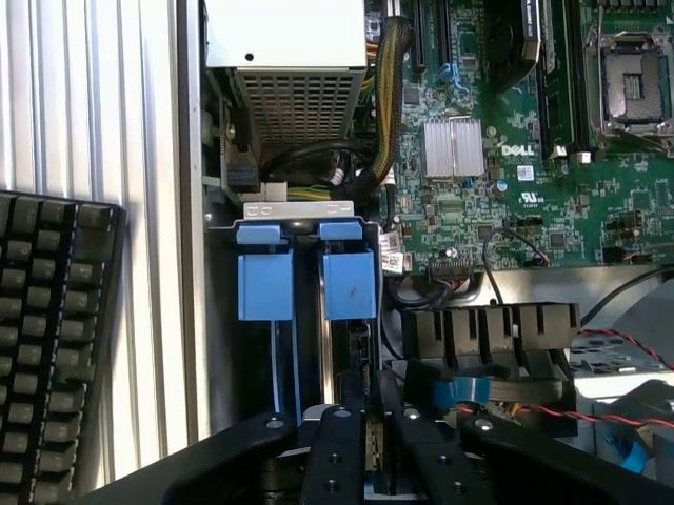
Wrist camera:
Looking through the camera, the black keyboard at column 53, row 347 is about 27.7 centimeters away.
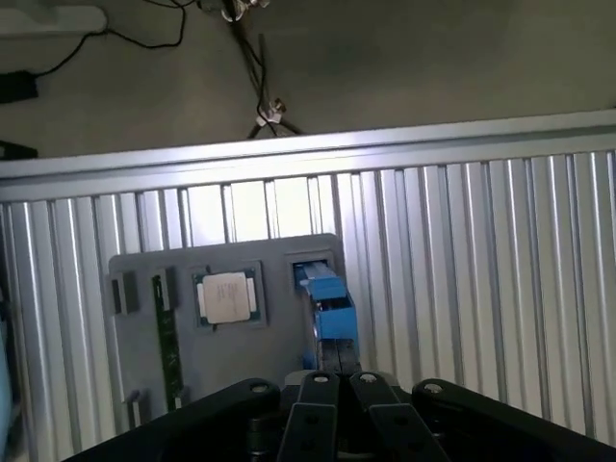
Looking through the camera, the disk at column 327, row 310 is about 18.6 centimeters away.
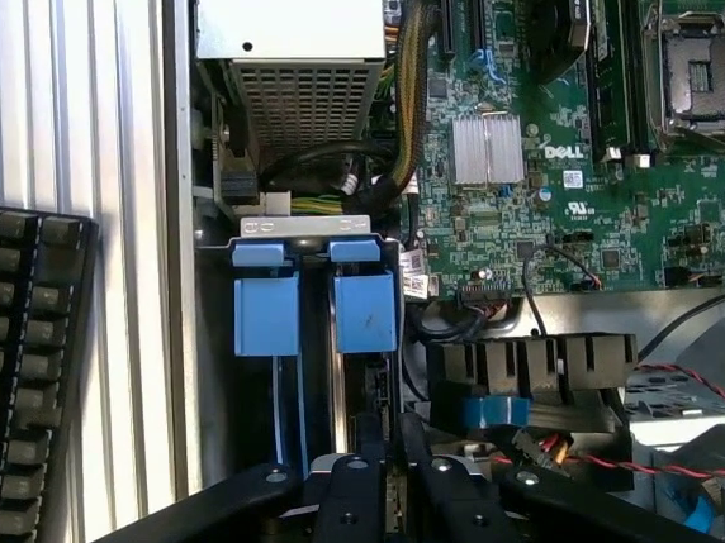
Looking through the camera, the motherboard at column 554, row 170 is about 33.0 centimeters away.
